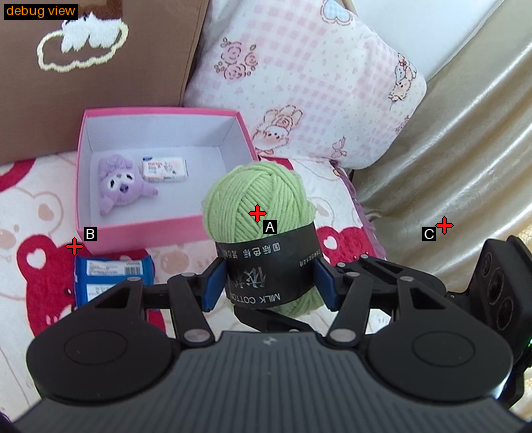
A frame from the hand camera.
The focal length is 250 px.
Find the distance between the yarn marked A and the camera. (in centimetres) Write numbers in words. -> fourteen centimetres
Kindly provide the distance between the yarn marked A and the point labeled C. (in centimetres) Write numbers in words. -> eighty centimetres
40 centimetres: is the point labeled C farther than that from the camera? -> yes
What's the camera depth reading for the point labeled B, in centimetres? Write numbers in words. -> thirty centimetres
